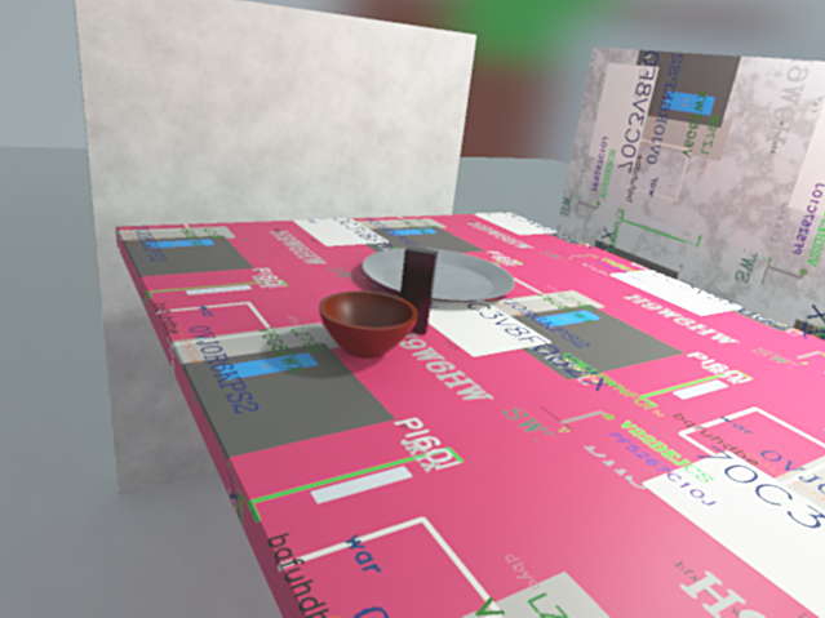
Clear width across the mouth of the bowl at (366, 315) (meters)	0.082 m
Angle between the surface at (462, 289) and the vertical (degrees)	90°
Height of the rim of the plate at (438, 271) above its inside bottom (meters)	0.012 m
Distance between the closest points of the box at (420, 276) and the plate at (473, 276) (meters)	0.058 m
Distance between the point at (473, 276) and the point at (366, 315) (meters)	0.243 m
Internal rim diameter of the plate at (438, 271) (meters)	0.188 m
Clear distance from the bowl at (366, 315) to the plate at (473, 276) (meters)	0.087 m
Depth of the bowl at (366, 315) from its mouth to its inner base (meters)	0.038 m
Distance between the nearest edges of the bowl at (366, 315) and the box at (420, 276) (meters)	0.012 m
